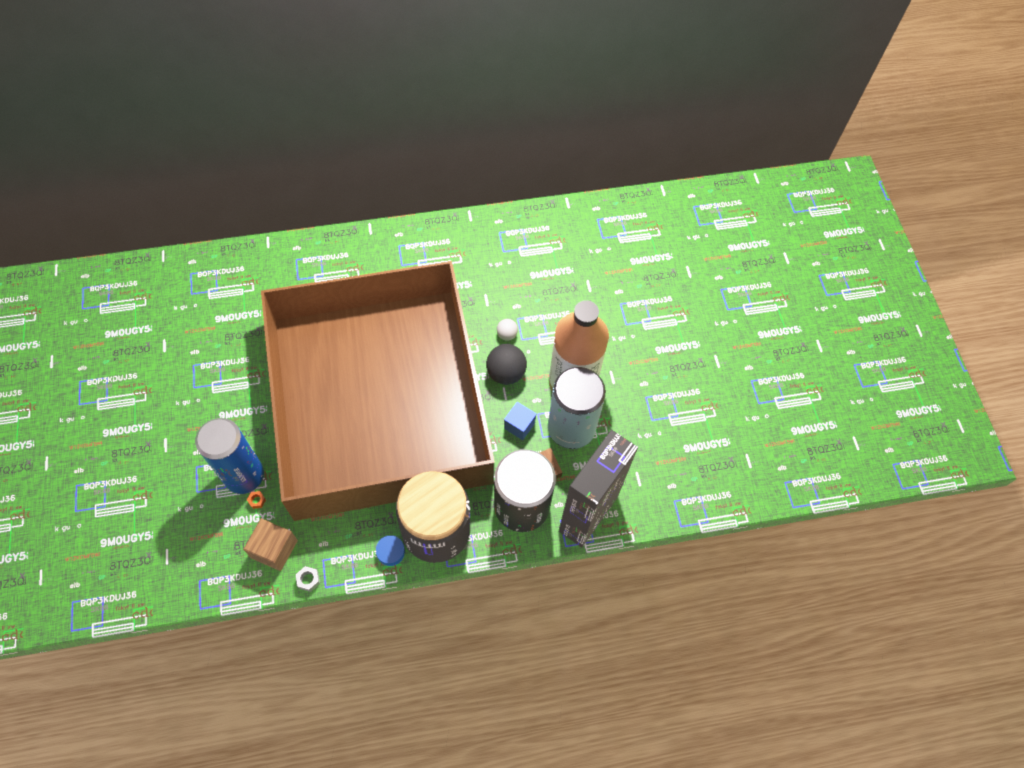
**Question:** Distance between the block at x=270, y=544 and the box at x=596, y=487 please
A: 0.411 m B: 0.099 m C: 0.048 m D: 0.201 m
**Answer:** A: 0.411 m

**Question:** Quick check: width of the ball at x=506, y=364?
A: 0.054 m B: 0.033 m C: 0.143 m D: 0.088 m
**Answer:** A: 0.054 m

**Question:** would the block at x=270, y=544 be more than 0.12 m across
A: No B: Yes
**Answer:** A: No

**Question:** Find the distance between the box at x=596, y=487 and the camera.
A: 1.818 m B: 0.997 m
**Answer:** B: 0.997 m

